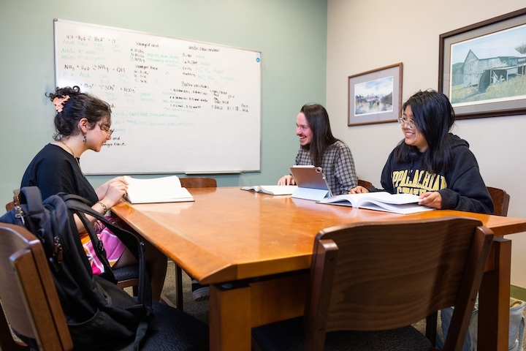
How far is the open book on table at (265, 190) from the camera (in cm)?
189.0
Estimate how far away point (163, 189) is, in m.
1.620
